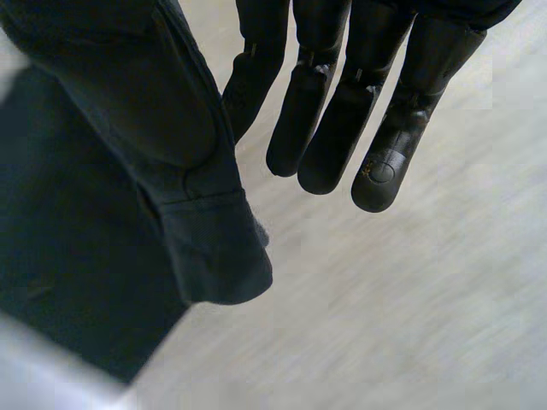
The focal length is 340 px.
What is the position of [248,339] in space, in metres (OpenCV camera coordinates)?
(-0.032, 0.200, 0.489)

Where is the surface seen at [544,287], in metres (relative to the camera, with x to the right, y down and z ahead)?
(0.387, 0.121, 0.471)

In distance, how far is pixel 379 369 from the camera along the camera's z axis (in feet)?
1.59

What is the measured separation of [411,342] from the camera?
1.583 feet

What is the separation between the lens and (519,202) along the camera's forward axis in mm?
465

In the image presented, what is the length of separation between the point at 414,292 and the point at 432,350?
0.298ft

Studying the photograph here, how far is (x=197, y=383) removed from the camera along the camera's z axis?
490mm

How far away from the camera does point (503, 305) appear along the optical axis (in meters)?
0.47

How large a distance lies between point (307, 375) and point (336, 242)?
201 millimetres

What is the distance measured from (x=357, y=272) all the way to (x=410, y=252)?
3.13 inches

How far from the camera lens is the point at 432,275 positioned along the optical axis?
476mm

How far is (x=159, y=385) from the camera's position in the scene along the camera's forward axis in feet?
1.60

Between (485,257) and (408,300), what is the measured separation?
4.86 inches

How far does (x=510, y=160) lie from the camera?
463mm

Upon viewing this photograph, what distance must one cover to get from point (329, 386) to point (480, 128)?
1.398 feet

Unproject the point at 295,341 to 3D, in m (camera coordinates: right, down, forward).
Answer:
(0.036, 0.202, 0.488)

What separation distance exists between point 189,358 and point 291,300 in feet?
0.56

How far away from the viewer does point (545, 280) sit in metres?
0.47
